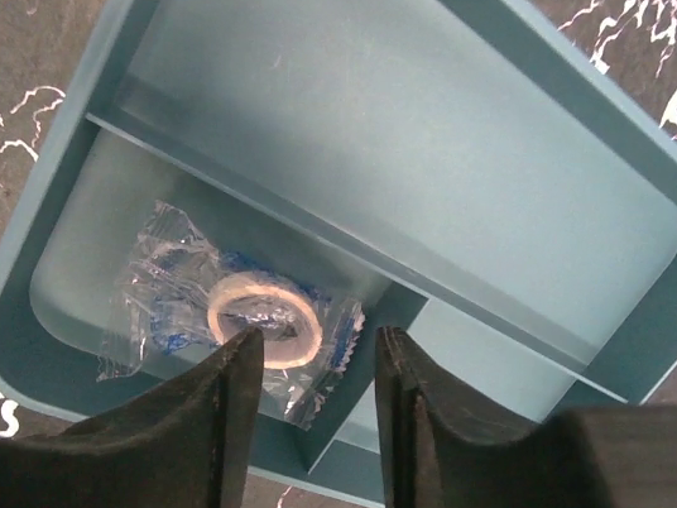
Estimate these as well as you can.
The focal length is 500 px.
**Question:** If you want to line up with the tray at (446, 123), is it a left or a right move?
**Answer:** I'm going with right.

**Question:** How far forward must the end effector still travel before its fingertips draw even with the tray at (446, 123)? (in centimeters)
**Answer:** Looks like 5.4 cm.

